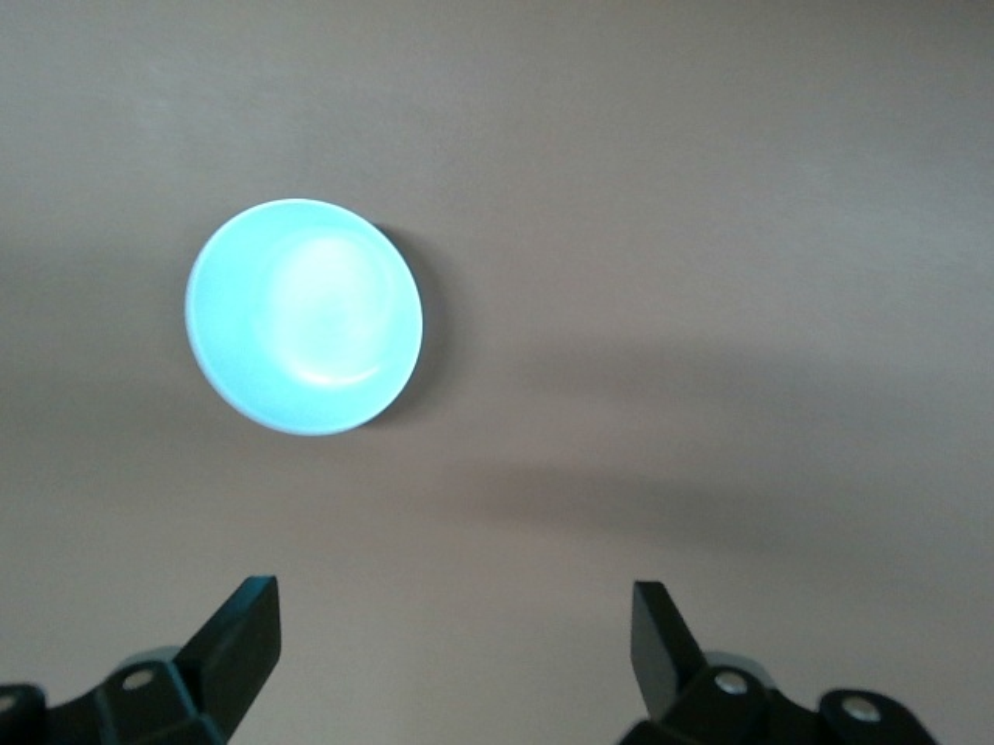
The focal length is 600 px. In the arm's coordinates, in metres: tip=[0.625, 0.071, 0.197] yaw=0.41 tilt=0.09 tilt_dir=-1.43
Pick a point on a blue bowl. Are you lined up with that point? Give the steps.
Blue bowl: at (302, 295)
Spot straight below the gripper: (487, 409)
Error right in the picture ≈ -0.104 m
Error up in the picture ≈ 0.068 m
Picture right, in the arm's axes = (cos(yaw), sin(yaw)) = (cos(0.41), sin(0.41)) = (0.917, 0.399)
Picture up, in the arm's axes = (-sin(yaw), cos(yaw)) = (-0.399, 0.917)
Move = error right × picture right + error up × picture up = -0.104 × (0.917, 0.399) + 0.068 × (-0.399, 0.917) = (-0.122, 0.021) m
Target = tip + move = (0.625, 0.071) + (-0.122, 0.021) = (0.503, 0.092) m
Distance to move = √((-0.122)² + 0.021²) = 0.124 m
Lined up (within 0.02 m)? 0.124 ≥ 0.02, so no
